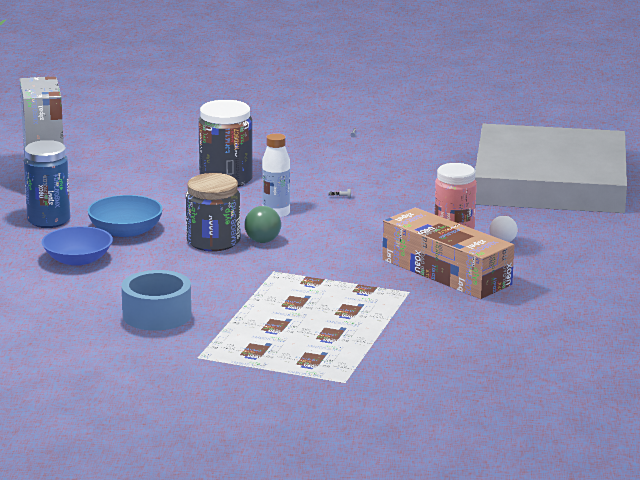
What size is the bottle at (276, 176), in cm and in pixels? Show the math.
True span ~ 12.4 cm
Endpoints: (276, 133), (276, 211)
Apparent span = 211 - 133 = 78 px
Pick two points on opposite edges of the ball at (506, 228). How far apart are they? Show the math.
True span ~ 4.1 cm
Endpoints: (491, 222), (516, 232)
Apparent span = sqrt((516 - 491)**2 + (232 - 222)**2) = 27 px
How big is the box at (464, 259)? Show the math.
True span ~ 20.9 cm
Endpoints: (383, 229), (512, 277)
Apparent span = sqrt((512 - 383)**2 + (277 - 229)**2) = 138 px
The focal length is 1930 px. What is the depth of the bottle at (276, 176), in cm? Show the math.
Depth = focal length * true span / apparent span = 1930 * 12.4 / 78 = 306.8 cm
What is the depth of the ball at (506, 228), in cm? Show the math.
Depth = focal length * true span / apparent span = 1930 * 4.1 / 27 = 293.1 cm
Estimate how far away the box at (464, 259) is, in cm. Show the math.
Depth = focal length * true span / apparent span = 1930 * 20.9 / 138 = 292.3 cm
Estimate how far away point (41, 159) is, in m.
2.95
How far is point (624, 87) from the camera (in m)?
3.63
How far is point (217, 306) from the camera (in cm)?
275.0
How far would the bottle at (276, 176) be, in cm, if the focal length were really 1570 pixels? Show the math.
Depth = focal length * true span / apparent span = 1570 * 12.4 / 78 = 249.6 cm
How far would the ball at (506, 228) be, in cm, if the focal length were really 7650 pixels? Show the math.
Depth = focal length * true span / apparent span = 7650 * 4.1 / 27 = 1161.7 cm
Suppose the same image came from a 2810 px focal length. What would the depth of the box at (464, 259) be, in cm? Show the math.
Depth = focal length * true span / apparent span = 2810 * 20.9 / 138 = 425.6 cm
